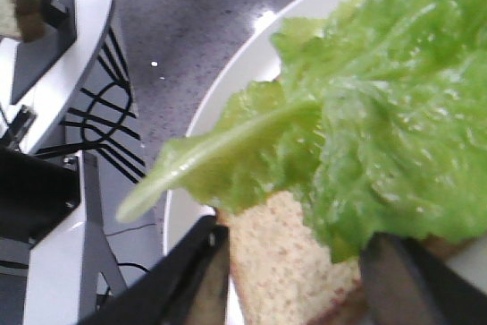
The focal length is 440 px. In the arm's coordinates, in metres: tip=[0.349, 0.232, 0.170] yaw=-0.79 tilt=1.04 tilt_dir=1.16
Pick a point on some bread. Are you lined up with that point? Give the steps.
Bread: at (20, 19)
Where the gripper would land if lowered straight down: (309, 251)
Error right in the picture ~ -0.165 m
Error up in the picture ~ 0.156 m
Picture right, in the arm's axes = (cos(yaw), sin(yaw)) = (cos(-0.79), sin(-0.79)) = (0.704, -0.710)
Picture up, in the arm's axes = (-sin(yaw), cos(yaw)) = (0.710, 0.704)
Move = error right * picture right + error up * picture up = -0.165 * (0.704, -0.710) + 0.156 * (0.710, 0.704) = (-0.005, 0.227) m
Target = tip + move = (0.349, 0.232) + (-0.005, 0.227) = (0.344, 0.459) m
Distance to move = sqrt((-0.005)**2 + 0.227**2) = 0.227 m
Lined up (within 0.02 m)? 0.227 >= 0.02, so no
